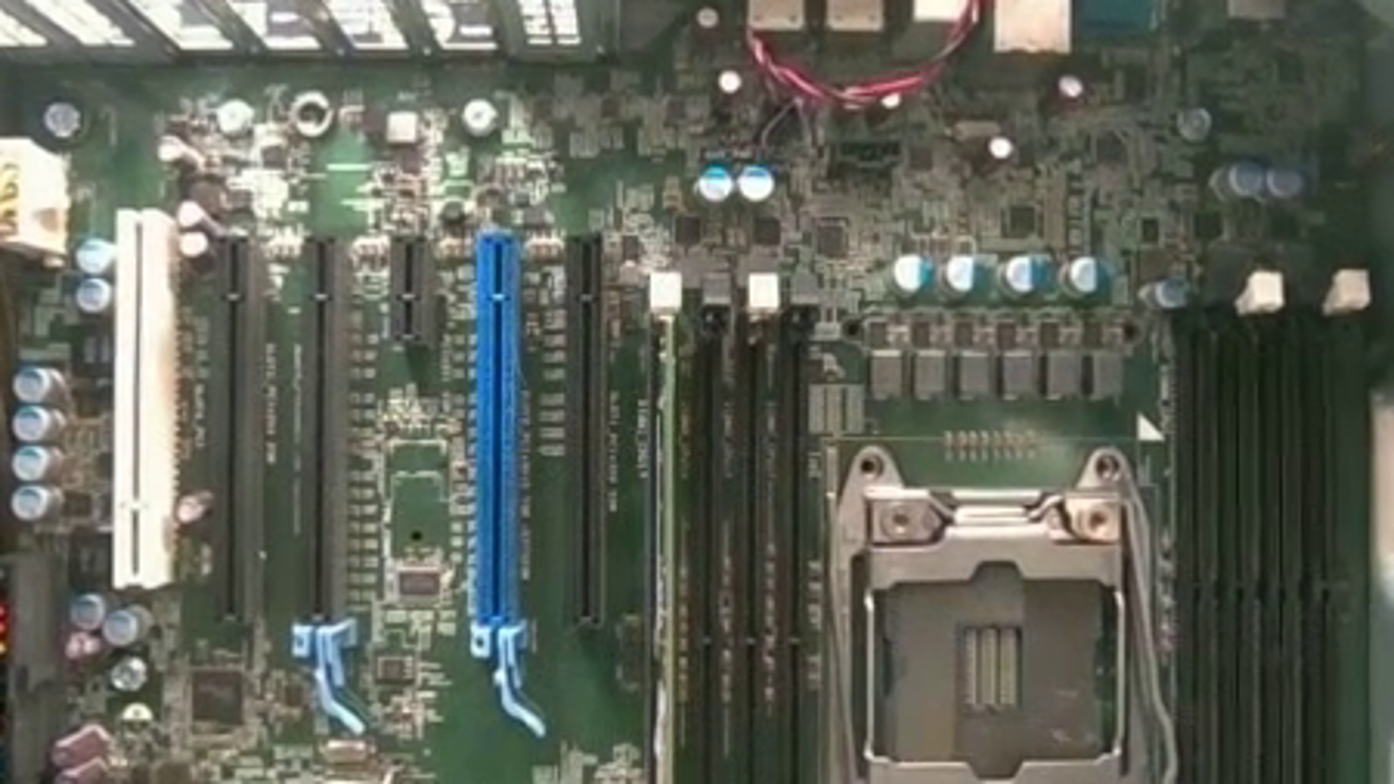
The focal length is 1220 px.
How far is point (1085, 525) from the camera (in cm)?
28.5
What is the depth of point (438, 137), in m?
0.294
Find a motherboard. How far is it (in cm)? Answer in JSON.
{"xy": [664, 466], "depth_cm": 26.2}
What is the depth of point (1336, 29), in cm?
29.4
